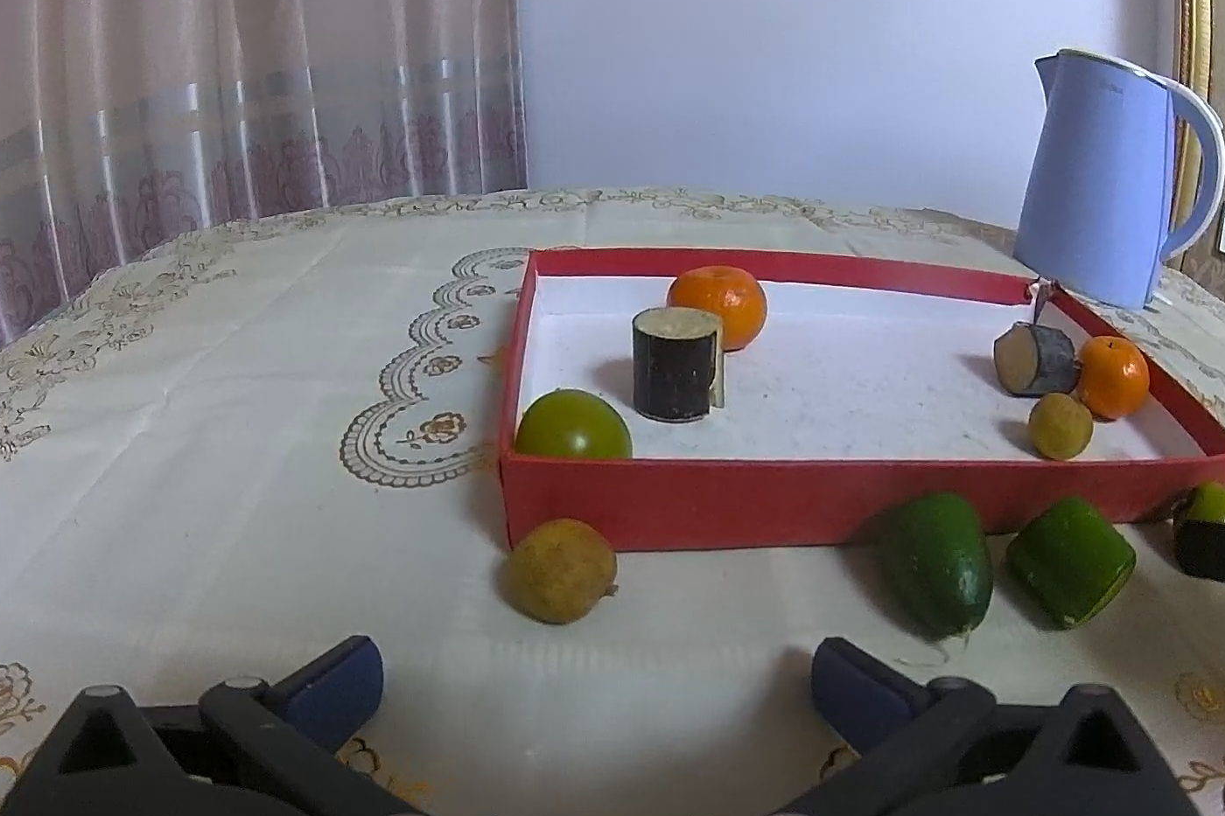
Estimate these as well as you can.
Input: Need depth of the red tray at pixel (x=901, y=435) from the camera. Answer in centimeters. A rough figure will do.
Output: 24 cm
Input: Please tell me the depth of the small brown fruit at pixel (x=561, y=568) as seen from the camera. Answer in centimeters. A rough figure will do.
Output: 16 cm
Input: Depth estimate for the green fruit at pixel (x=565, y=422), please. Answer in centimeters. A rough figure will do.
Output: 19 cm
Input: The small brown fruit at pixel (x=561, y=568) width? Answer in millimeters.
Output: 29 mm
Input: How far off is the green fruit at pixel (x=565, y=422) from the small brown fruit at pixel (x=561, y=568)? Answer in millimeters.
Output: 47 mm
